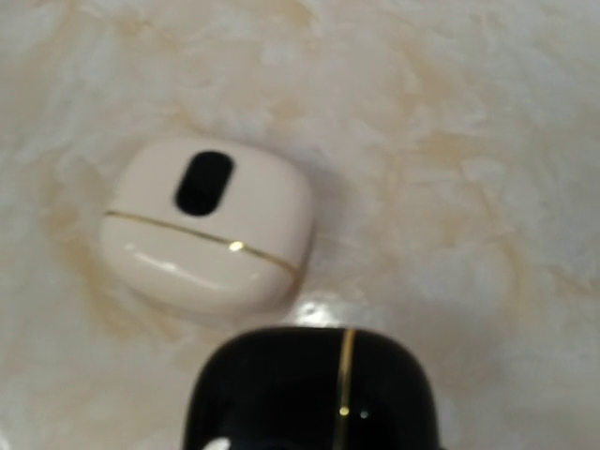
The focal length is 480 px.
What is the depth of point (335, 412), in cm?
7.3
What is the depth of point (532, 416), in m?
0.111
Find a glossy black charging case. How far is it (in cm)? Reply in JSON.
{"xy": [279, 388], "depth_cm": 7.7}
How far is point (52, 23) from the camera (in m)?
0.177
